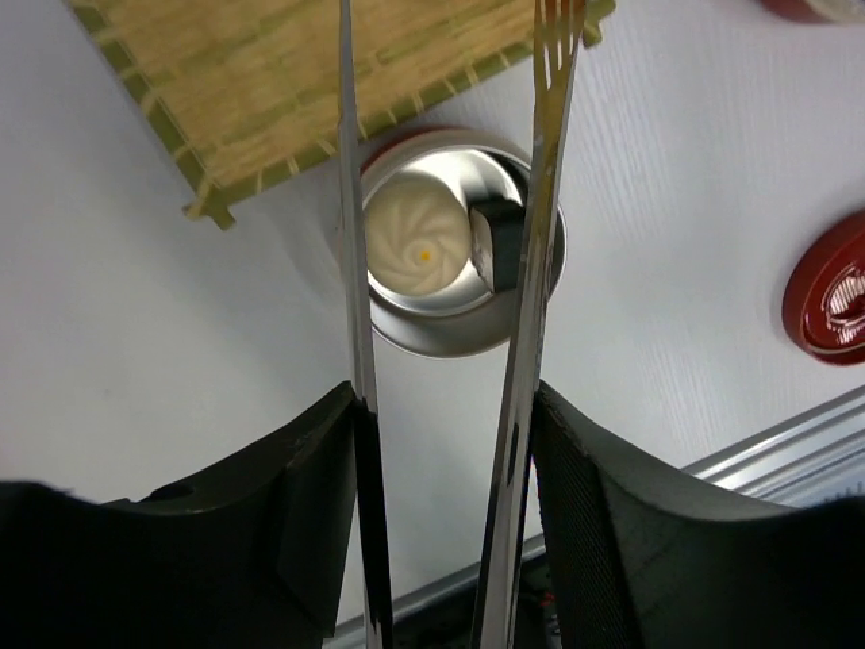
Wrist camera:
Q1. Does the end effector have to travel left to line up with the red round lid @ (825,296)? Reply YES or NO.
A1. NO.

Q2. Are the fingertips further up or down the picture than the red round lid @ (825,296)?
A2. Down.

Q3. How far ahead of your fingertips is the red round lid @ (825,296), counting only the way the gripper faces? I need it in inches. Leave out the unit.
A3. 6.8

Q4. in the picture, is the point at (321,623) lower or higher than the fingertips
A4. Lower.

